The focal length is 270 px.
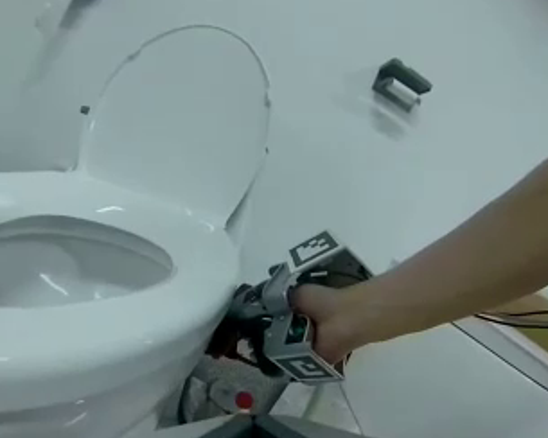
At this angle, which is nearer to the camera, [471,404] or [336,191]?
[471,404]

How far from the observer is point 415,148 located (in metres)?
1.00

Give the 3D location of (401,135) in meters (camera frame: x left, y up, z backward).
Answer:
(-0.470, 0.323, -0.990)

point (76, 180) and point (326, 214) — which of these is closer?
point (76, 180)

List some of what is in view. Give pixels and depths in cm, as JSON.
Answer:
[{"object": "lid", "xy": [180, 113], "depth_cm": 53.2}]

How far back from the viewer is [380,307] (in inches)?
8.76

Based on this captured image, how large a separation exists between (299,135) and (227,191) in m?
0.49

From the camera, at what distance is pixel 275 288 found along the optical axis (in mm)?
275

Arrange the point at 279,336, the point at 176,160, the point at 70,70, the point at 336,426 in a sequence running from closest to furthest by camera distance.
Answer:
1. the point at 279,336
2. the point at 176,160
3. the point at 336,426
4. the point at 70,70

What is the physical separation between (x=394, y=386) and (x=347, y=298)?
636 millimetres

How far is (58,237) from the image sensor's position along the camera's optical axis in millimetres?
348

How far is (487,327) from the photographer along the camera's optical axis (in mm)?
481

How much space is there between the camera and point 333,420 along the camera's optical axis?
0.67 m

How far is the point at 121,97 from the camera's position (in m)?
0.50

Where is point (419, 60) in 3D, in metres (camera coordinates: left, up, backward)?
(-0.553, 0.632, -0.969)

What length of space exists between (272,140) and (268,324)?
0.73 m

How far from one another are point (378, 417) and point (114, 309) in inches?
33.11

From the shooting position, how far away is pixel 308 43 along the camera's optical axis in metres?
0.90
